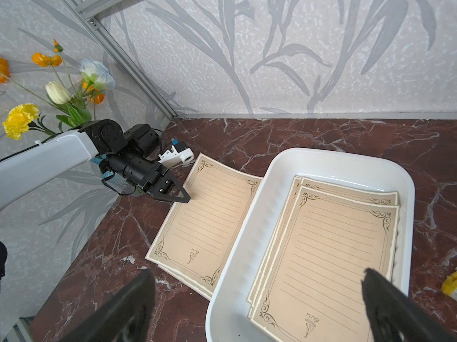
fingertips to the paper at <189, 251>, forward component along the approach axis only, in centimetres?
27.7 centimetres.
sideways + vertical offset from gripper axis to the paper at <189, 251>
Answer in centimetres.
16.0 centimetres to the left; 30.2 centimetres down.
